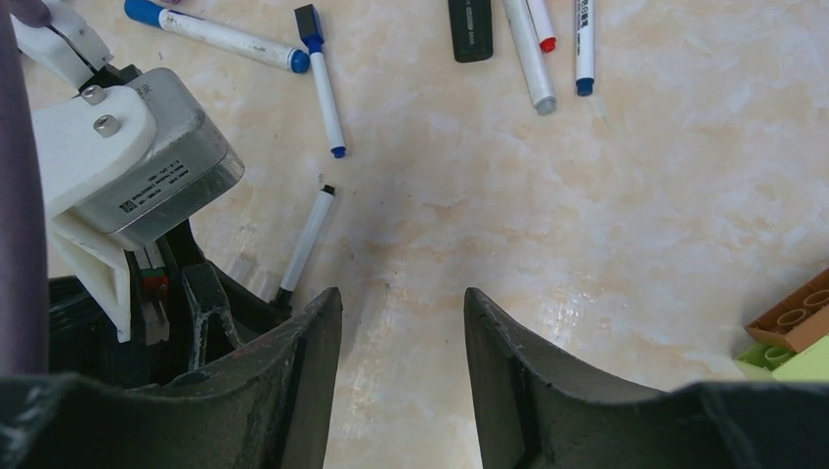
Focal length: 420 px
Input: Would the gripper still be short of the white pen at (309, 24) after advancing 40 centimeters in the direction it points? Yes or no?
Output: No.
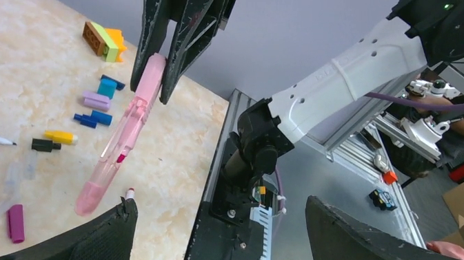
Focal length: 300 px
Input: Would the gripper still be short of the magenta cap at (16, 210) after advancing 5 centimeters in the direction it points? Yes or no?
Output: Yes.
